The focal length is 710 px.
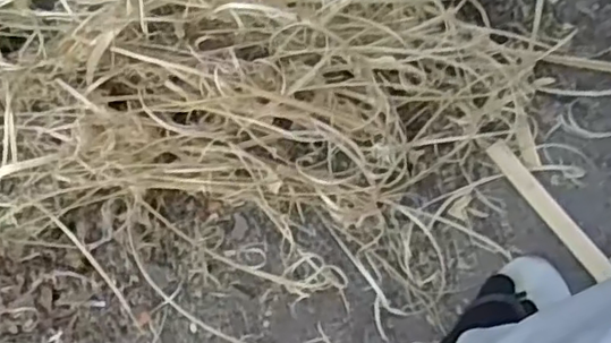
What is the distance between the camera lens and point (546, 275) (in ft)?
2.525

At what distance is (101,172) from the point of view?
68.7cm

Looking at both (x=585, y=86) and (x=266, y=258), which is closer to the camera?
(x=266, y=258)

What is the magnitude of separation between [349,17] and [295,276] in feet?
0.996

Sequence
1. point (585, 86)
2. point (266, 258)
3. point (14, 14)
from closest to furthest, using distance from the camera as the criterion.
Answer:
point (14, 14) → point (266, 258) → point (585, 86)

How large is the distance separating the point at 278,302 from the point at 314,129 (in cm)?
19.9

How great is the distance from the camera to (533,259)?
777 mm

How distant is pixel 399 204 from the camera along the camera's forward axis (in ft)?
2.606

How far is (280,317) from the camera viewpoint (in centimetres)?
76.7

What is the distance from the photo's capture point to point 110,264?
736 millimetres

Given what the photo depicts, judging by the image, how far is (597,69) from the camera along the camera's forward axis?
3.070ft

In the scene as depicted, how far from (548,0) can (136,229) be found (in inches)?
25.02

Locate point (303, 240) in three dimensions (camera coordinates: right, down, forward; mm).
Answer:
(-3, 77, 801)

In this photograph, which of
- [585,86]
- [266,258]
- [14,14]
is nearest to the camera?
[14,14]

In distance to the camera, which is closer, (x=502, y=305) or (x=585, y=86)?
(x=502, y=305)

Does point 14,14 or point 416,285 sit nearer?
point 14,14

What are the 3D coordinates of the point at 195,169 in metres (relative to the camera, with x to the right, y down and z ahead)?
(-0.115, -0.002, 0.742)

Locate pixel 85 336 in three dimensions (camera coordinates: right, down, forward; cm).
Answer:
(-22.1, 16.6, 71.7)

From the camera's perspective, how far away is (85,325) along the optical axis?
718mm

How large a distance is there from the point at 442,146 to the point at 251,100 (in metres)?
0.281

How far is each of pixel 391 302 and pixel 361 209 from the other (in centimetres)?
10.4

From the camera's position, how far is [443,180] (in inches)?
33.75

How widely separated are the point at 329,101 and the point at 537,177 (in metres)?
0.274
